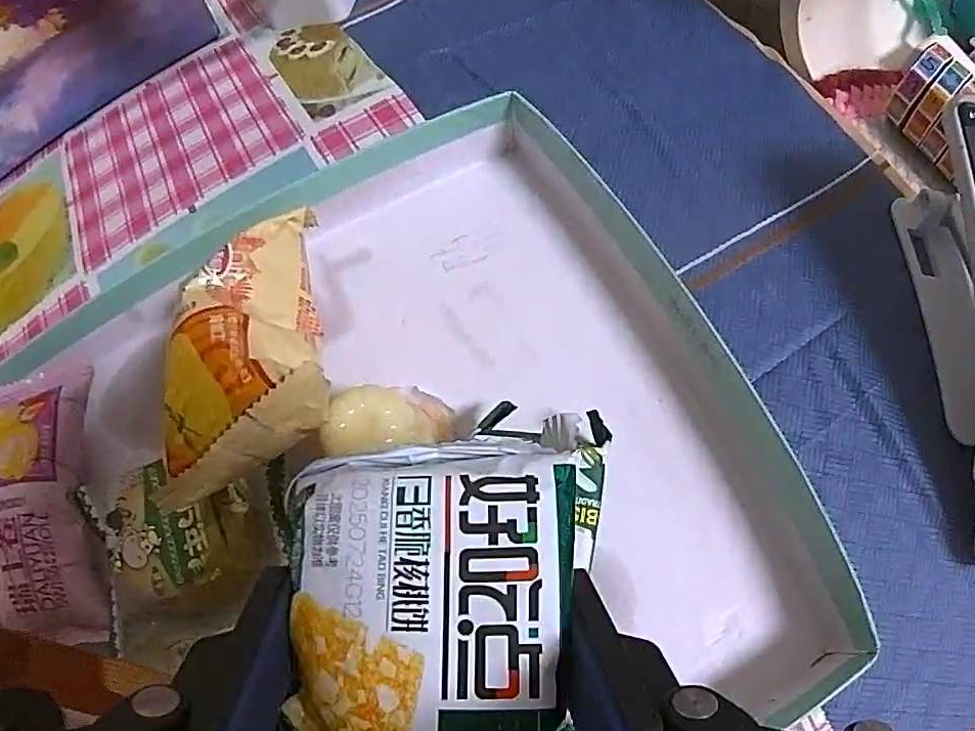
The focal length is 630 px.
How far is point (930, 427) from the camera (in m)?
0.175
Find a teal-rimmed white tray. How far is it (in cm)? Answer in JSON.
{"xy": [755, 418], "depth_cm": 16.6}
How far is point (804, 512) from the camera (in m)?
0.157
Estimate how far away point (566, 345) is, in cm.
20.9
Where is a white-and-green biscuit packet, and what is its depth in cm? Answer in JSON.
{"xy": [442, 615], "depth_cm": 10.3}
